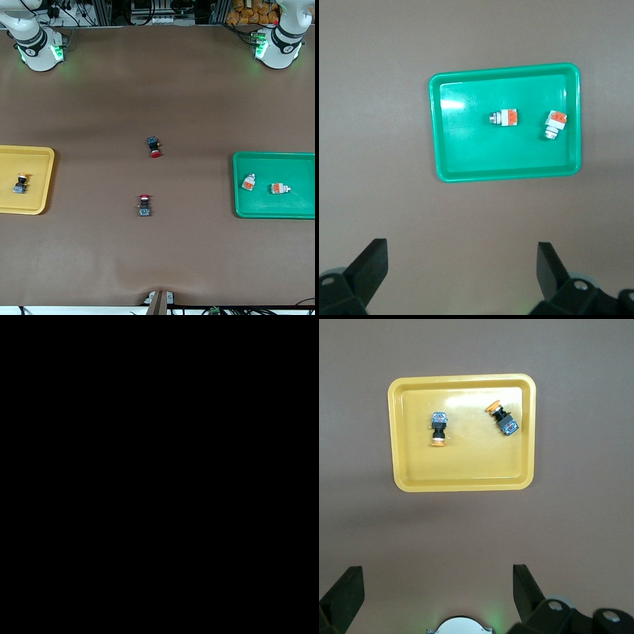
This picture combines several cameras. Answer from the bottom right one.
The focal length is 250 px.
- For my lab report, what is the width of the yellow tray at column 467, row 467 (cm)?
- 33 cm
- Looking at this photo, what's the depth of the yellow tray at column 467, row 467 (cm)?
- 63 cm
